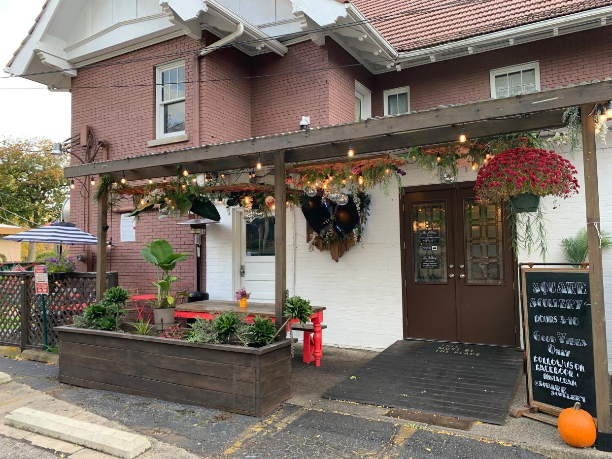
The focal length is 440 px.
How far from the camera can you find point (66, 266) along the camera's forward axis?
27.4ft

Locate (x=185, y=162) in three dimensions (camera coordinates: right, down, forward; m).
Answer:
(-1.55, -0.86, 5.64)

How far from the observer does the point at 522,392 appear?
5.05 meters

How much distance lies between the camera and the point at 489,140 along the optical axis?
4.74 m

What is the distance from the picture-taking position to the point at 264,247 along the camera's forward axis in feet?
28.1

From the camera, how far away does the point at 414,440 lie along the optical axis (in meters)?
3.90

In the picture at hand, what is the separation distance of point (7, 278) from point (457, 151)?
7887 mm

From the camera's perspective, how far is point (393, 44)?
8.25 m

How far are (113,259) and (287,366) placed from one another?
602cm

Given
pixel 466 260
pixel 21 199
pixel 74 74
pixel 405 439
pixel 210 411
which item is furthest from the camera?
pixel 21 199

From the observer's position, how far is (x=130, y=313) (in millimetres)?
8914

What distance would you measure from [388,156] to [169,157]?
278cm

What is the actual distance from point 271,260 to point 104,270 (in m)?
3.00

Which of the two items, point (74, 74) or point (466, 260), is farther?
point (74, 74)

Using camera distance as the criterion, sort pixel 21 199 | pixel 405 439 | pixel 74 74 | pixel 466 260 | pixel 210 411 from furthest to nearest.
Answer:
1. pixel 21 199
2. pixel 74 74
3. pixel 466 260
4. pixel 210 411
5. pixel 405 439

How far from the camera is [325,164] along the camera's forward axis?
5.83m

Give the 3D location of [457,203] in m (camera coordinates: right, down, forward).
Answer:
(2.39, -0.41, 6.95)

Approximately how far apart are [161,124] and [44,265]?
344 centimetres

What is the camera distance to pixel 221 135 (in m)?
8.46

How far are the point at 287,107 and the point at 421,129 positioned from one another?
4416mm

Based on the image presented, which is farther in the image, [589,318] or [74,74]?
[74,74]

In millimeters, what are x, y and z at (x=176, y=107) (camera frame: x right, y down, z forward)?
(-2587, -2449, 8820)
